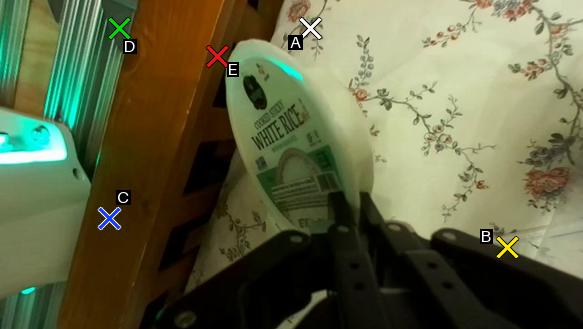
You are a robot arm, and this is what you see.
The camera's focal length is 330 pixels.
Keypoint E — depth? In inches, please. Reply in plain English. Roughly 9.3 inches.
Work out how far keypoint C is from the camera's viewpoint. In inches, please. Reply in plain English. Its depth is about 10.7 inches.
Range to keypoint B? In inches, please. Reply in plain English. Somewhere near 11.8 inches.
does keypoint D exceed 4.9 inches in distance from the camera Yes.
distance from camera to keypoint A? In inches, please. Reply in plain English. Keypoint A sits about 12.3 inches away.
